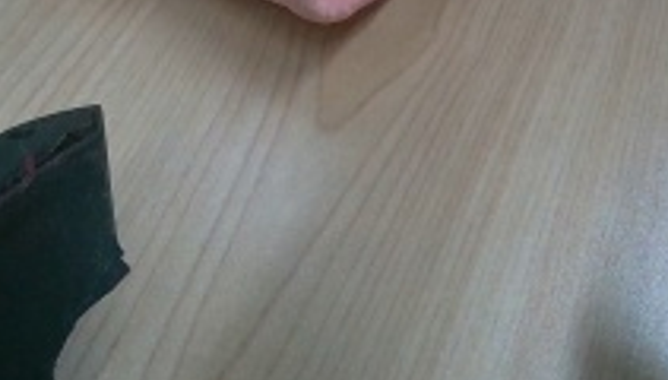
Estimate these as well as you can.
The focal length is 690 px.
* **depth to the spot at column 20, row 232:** 7.4 cm
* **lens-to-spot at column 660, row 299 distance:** 11.8 cm
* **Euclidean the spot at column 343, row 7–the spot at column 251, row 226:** 4.8 cm
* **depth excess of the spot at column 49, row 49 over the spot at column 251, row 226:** 2.6 cm
